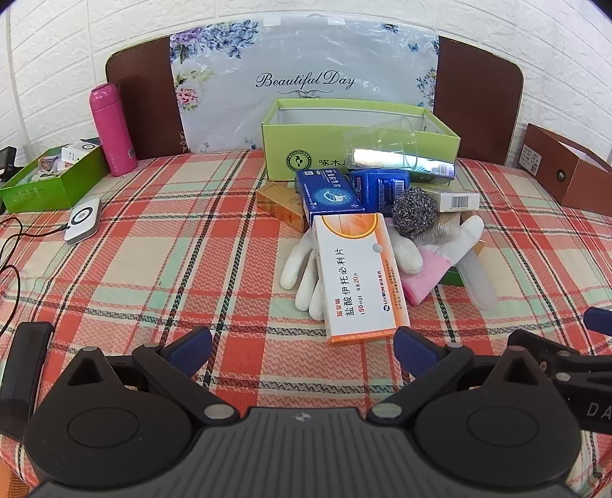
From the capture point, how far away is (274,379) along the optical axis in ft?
0.652

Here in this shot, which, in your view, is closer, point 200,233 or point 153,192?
point 200,233

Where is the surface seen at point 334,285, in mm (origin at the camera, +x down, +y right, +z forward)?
(21, 26, 224)

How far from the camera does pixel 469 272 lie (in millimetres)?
240

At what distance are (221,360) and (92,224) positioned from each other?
288mm

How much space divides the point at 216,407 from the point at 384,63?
0.527 meters

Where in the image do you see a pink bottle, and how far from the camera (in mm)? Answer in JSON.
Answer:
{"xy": [113, 130], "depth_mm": 418}

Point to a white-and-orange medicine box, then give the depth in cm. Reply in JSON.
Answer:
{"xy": [356, 276], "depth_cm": 22.8}

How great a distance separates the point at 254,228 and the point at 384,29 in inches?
15.90

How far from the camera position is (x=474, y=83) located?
1.282 feet

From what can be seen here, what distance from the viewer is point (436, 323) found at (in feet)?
0.759

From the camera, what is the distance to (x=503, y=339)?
21.3 cm

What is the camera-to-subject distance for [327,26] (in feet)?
1.163

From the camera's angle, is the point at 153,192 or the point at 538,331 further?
the point at 153,192

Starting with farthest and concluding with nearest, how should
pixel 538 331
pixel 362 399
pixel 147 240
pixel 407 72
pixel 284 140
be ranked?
pixel 407 72
pixel 284 140
pixel 147 240
pixel 538 331
pixel 362 399

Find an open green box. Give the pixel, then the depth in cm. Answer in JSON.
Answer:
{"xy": [280, 141], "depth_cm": 35.6}

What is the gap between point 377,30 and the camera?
0.352m

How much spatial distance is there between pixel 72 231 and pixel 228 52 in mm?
384

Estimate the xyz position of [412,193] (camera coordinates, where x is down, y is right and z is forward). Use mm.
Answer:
(-66, 111, 265)

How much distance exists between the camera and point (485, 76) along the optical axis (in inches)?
14.79

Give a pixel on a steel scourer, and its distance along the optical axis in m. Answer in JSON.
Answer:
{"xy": [415, 213], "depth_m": 0.254}
